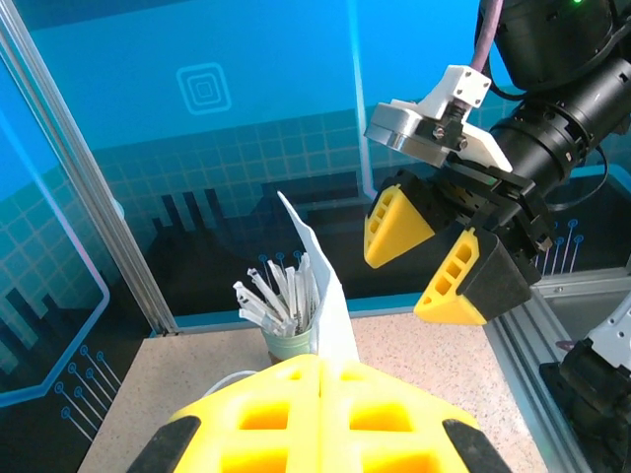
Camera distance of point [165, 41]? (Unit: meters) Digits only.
0.572
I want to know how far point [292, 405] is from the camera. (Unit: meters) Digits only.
0.068
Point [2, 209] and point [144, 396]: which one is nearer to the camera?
point [2, 209]
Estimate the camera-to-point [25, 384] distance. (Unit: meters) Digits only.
0.544
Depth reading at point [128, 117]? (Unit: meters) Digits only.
0.640
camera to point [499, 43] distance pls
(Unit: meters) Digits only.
0.228
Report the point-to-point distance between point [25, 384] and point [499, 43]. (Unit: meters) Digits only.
0.696
